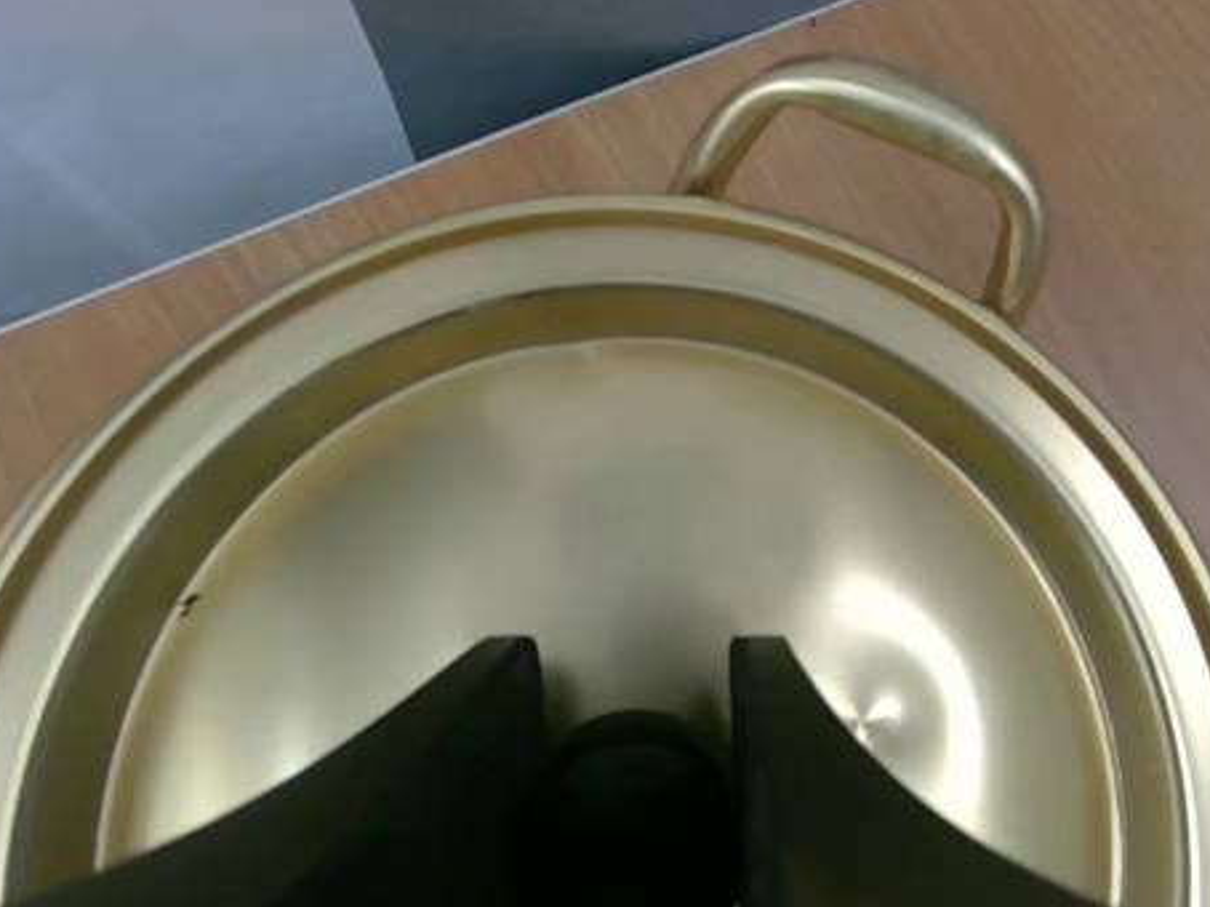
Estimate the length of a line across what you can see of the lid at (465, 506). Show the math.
True span ≈ 15.5 cm
Endpoints: (56, 472), (1203, 568)
Apparent span = √((1203 - 56)² + (568 - 472)²) = 1151 px
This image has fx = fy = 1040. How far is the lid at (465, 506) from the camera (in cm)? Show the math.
Distance = focal length · true span / apparent span = 1040 · 15.5 / 1151 = 14.0 cm
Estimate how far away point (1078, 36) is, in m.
0.254
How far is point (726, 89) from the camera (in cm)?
23.9
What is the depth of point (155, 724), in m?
0.137
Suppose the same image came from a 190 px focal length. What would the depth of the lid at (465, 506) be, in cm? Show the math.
Distance = focal length · true span / apparent span = 190 · 15.5 / 1151 = 2.6 cm
